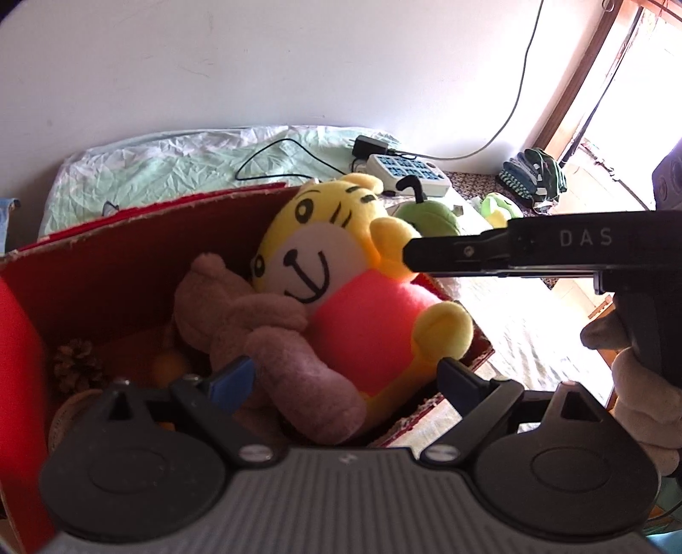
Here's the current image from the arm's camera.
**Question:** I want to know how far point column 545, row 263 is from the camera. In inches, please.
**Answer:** 3.9 inches

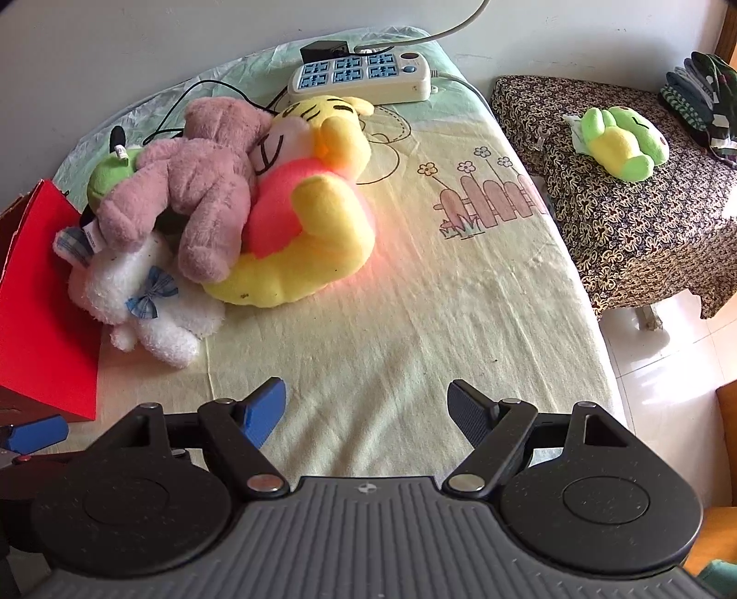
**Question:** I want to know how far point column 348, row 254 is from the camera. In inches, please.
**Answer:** 8.1 inches

